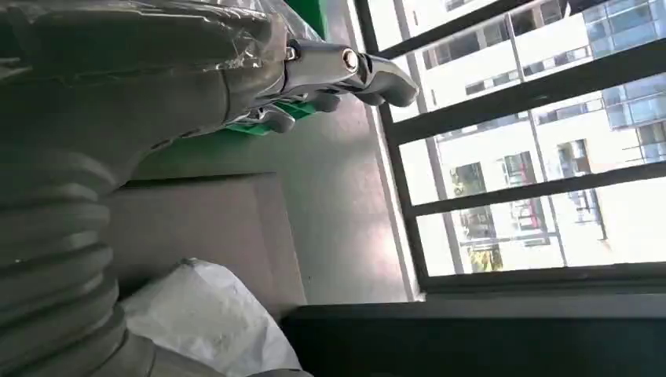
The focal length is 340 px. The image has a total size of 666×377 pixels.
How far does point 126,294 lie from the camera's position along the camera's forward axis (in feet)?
0.695

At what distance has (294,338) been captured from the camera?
12.45 inches

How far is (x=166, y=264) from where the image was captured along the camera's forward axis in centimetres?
24.0
